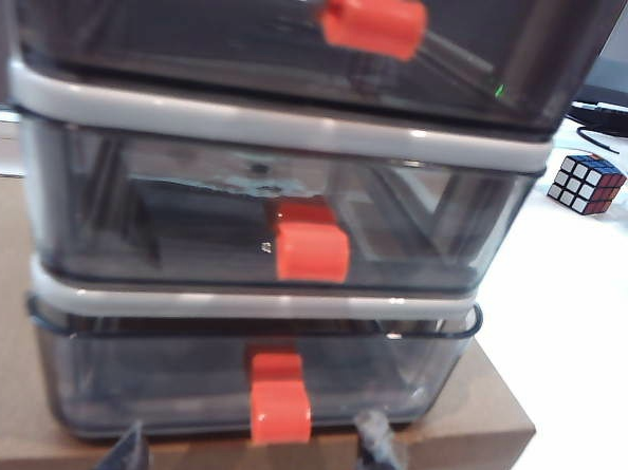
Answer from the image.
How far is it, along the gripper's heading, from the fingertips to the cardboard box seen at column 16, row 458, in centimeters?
Around 3.0 cm to go.
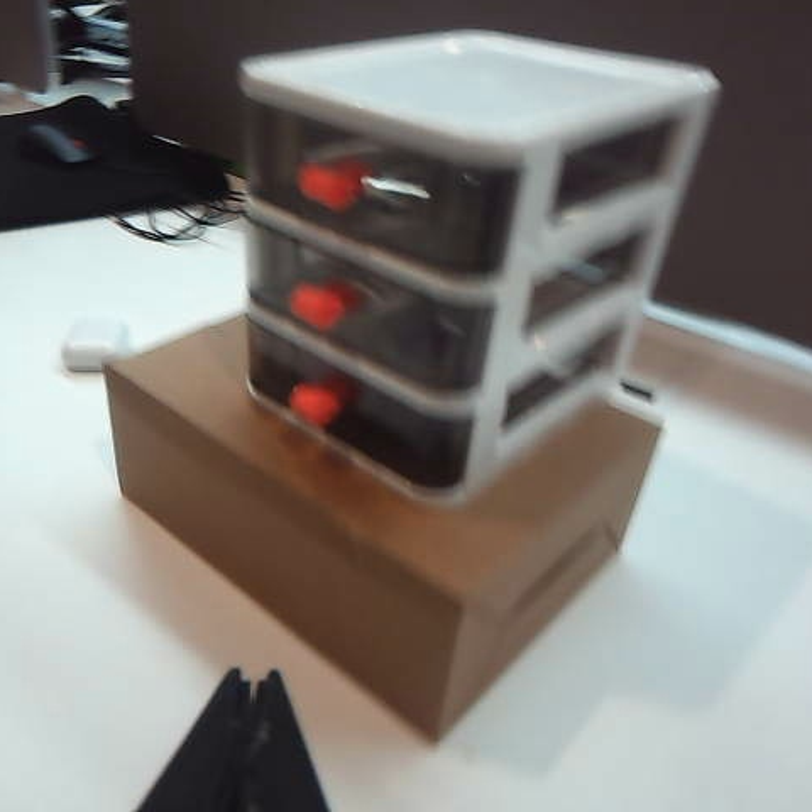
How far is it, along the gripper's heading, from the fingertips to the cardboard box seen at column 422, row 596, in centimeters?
Around 15.0 cm to go.
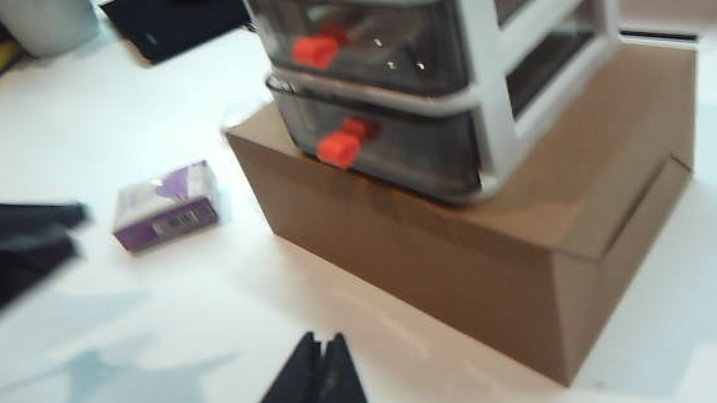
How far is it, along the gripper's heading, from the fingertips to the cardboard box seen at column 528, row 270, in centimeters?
Around 12.3 cm to go.
